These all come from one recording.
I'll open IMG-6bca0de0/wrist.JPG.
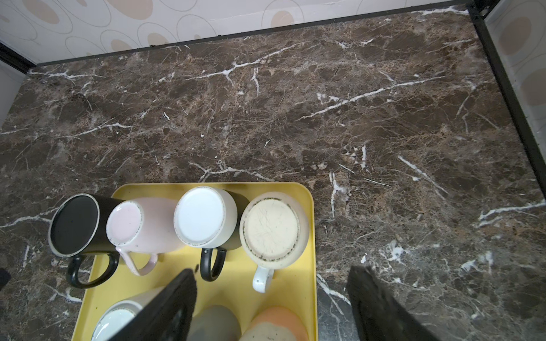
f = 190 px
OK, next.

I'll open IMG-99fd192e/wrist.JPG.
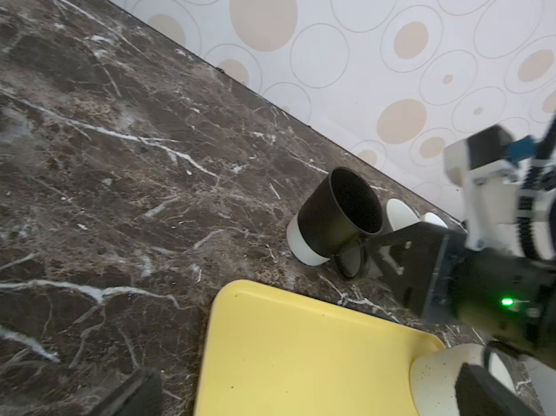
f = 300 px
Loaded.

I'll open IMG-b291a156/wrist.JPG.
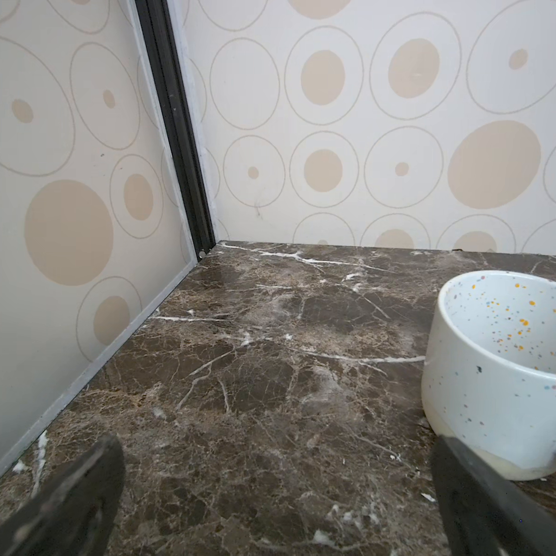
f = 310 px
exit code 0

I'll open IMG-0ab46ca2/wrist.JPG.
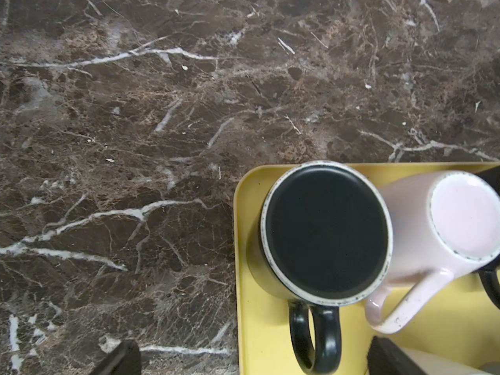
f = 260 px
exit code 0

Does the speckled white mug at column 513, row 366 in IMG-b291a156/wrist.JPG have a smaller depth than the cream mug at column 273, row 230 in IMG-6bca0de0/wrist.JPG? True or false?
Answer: True.
